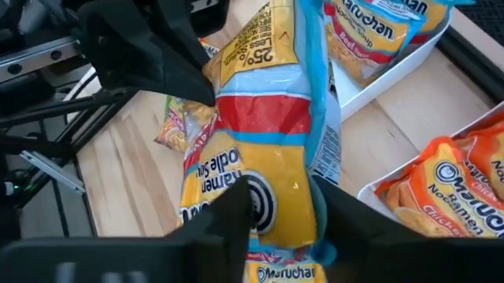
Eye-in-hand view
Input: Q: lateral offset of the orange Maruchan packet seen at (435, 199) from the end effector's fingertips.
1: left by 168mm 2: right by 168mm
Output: 2
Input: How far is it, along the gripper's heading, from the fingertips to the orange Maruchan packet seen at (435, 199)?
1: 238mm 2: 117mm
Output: 2
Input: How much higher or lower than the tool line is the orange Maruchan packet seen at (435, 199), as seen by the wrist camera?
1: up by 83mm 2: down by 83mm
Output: 2
